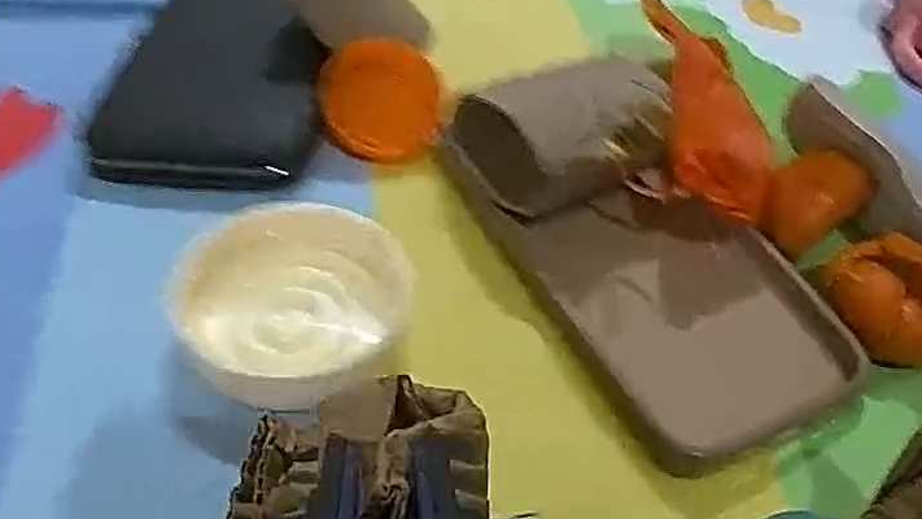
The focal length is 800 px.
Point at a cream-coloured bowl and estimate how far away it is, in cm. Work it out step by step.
Location: (291, 304)
Edges: (167, 308), (411, 308)
Apparent size = 411 − 167 = 244 px
Real size ≈ 6.0 cm
Distance = focal length × real size ÷ apparent size = 800 × 6.0 ÷ 244 = 19.7 cm
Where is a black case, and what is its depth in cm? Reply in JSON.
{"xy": [217, 77], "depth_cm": 27.3}
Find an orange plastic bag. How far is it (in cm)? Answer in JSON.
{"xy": [706, 131], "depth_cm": 21.7}
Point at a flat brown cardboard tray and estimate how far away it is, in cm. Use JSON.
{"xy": [695, 339], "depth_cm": 20.6}
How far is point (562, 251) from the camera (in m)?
0.231
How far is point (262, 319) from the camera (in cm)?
20.1
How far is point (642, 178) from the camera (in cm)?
22.1
